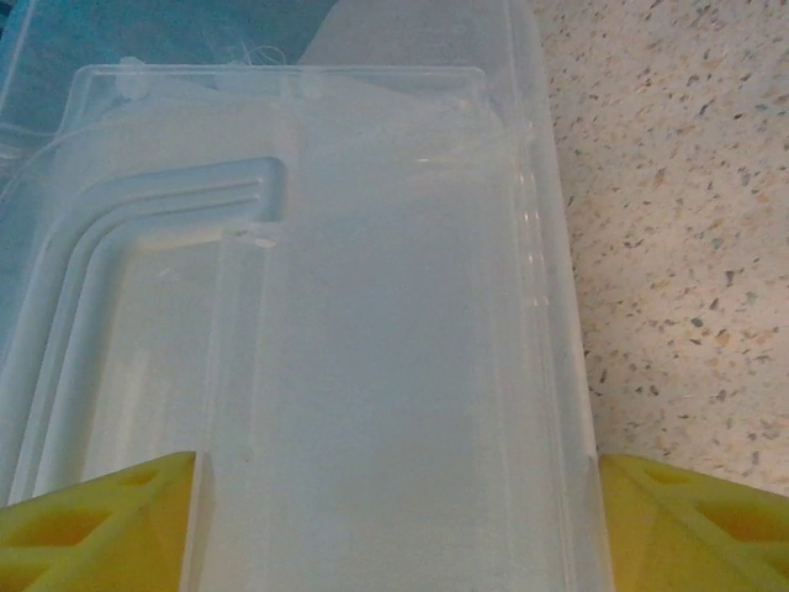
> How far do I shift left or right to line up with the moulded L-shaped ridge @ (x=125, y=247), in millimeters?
123 millimeters left to line up with the moulded L-shaped ridge @ (x=125, y=247).
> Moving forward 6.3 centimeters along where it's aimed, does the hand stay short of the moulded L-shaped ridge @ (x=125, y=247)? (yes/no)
yes
